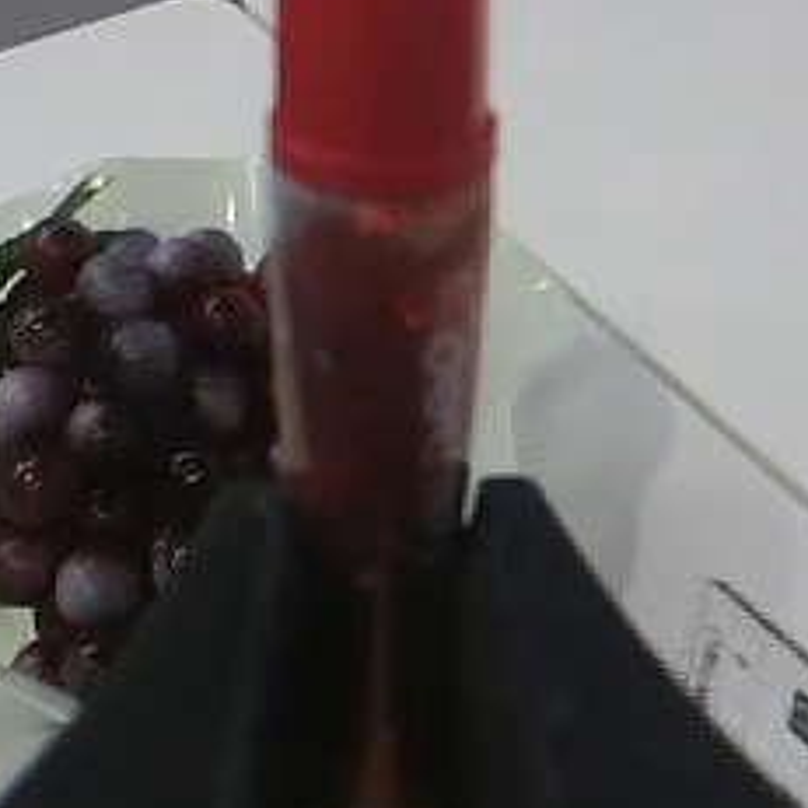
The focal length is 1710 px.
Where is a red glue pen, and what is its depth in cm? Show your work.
Position in the image: (383, 148)
Opposite edges: (278, 335), (477, 335)
Apparent size = 477 - 278 = 199 px
Actual size ~ 1.2 cm
Distance = focal length * actual size / apparent size = 1710 * 1.2 / 199 = 10.3 cm
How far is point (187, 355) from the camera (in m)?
0.41
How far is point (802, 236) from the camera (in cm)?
52.9
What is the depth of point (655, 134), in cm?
60.3
